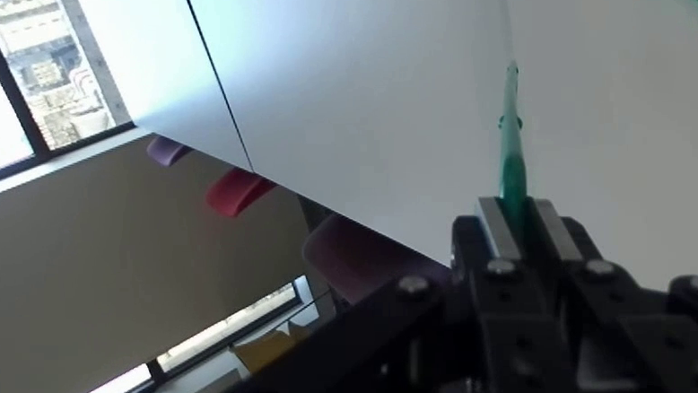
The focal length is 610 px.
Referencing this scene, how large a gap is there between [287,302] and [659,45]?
382.7cm

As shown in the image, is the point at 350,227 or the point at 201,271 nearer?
the point at 350,227

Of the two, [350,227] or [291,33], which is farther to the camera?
[350,227]

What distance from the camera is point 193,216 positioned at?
350.2 centimetres

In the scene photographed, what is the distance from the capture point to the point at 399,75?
0.786 metres

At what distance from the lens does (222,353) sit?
12.997 feet

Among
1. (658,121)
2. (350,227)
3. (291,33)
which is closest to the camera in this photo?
(658,121)

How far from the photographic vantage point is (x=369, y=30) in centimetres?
79.7

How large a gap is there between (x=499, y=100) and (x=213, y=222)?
3.073m

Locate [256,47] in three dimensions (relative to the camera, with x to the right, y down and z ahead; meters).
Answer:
(-0.174, -0.284, 1.166)

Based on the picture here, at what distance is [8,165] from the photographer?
319.1 cm

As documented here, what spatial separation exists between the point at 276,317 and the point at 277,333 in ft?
2.597

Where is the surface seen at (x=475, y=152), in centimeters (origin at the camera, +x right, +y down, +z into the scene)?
(15.1, -5.2, 72.0)

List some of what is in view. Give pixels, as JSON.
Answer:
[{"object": "hanger", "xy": [513, 179]}]

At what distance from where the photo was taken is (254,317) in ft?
13.301

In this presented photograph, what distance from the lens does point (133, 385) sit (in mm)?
3788

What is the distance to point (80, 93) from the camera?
3.284m

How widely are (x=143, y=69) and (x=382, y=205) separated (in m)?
1.390
